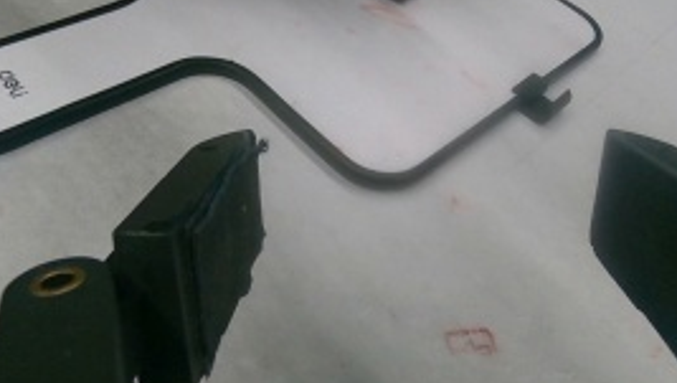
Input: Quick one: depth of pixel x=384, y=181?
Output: The depth is 177 mm.
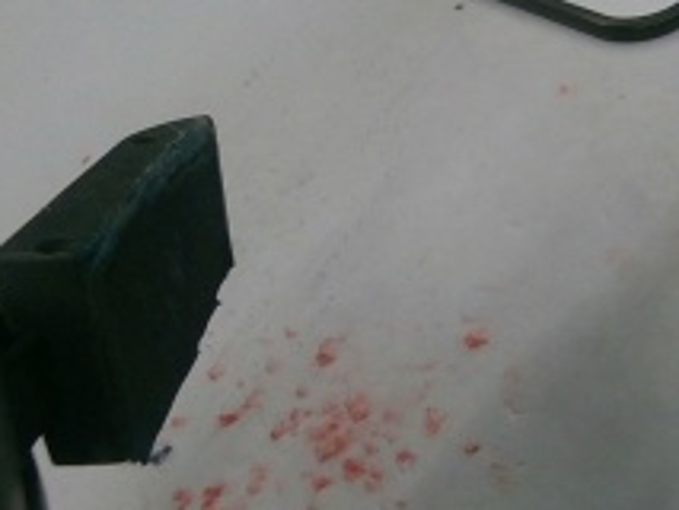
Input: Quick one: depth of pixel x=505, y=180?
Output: The depth is 152 mm.
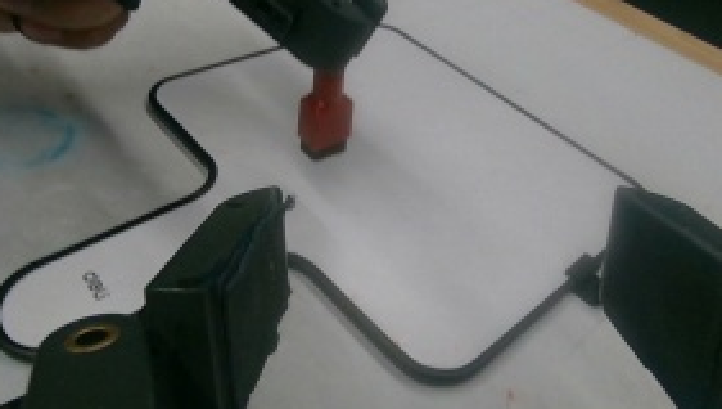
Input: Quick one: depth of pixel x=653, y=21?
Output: The depth is 467 mm.
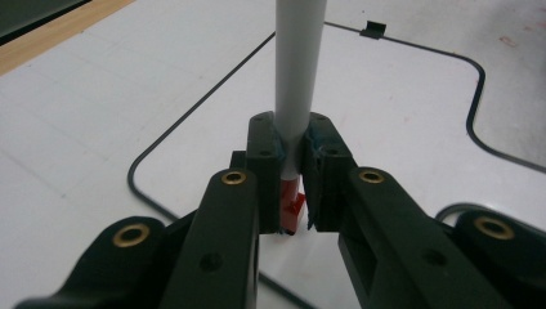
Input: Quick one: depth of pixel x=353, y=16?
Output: The depth is 257 mm.
